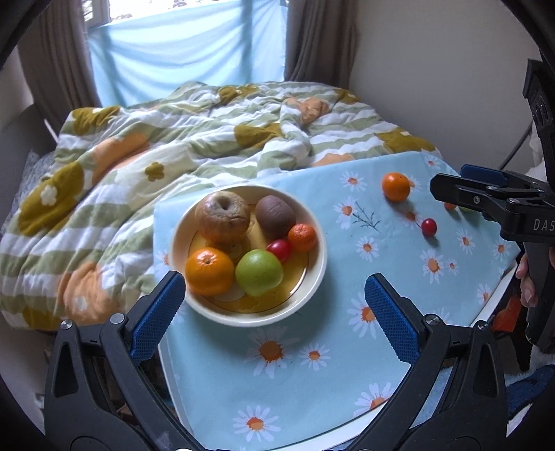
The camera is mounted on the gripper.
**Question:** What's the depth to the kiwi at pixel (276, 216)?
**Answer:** 27.5 cm

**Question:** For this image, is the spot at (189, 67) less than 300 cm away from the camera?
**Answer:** yes

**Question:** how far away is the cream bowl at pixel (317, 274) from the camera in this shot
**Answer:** 23.8 cm

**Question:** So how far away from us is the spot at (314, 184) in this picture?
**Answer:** 37.2 cm

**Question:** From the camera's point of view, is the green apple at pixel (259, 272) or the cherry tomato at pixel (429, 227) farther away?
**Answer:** the cherry tomato

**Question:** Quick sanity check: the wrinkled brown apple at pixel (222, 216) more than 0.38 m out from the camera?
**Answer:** no

